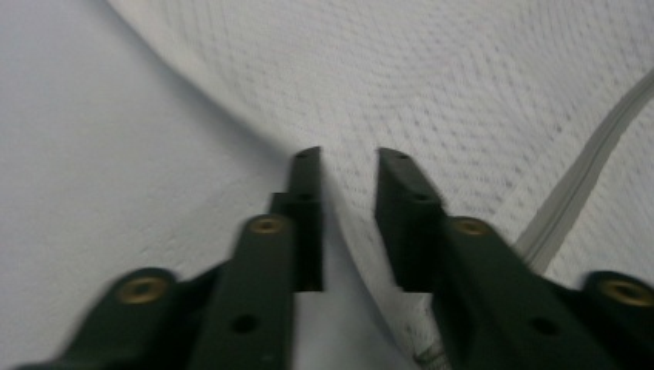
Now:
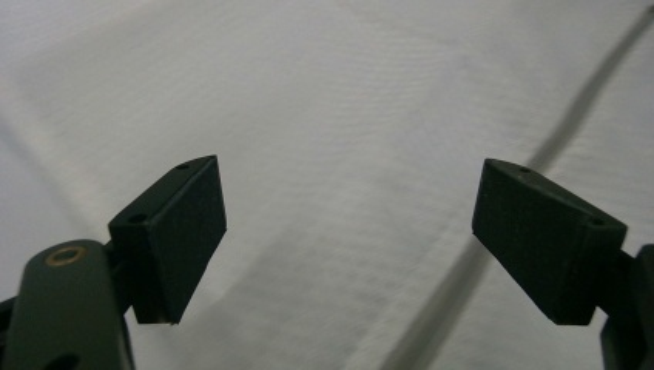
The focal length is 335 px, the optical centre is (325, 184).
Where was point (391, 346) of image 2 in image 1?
hidden
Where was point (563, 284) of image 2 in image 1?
on the gripper
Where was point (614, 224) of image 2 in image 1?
on the gripper
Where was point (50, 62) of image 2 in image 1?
out of view
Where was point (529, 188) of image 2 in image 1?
on the gripper
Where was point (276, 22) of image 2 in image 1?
out of view
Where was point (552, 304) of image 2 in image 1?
on the gripper
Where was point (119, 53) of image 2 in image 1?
out of view
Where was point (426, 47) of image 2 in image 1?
out of view
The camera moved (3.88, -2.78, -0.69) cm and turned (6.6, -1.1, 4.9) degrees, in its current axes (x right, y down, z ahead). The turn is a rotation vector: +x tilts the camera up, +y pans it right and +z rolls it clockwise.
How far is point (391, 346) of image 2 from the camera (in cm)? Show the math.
In image 1: hidden, so can't triangulate
Depth by eye ~ 13.1 cm
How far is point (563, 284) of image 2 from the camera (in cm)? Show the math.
In image 1: it moves with the camera, so can't triangulate
Depth by eye ~ 7.4 cm
